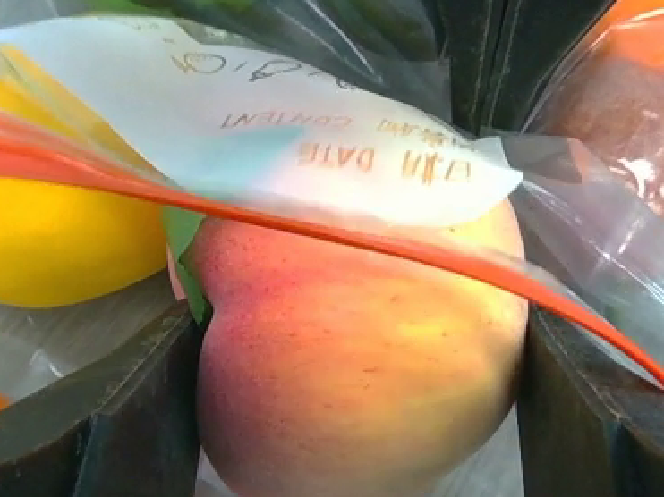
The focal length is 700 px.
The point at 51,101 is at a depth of 134 mm.
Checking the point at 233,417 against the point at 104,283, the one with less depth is the point at 233,417.
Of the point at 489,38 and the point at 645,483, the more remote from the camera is the point at 489,38.
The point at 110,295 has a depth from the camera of 199 mm.
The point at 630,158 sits 169 mm from the camera.
